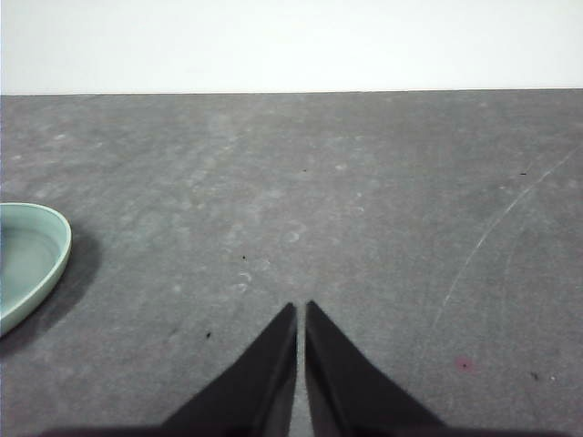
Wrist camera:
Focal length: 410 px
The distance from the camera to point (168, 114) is 0.638 m.
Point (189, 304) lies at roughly 0.288 m from the camera.
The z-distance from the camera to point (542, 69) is 0.615 m.
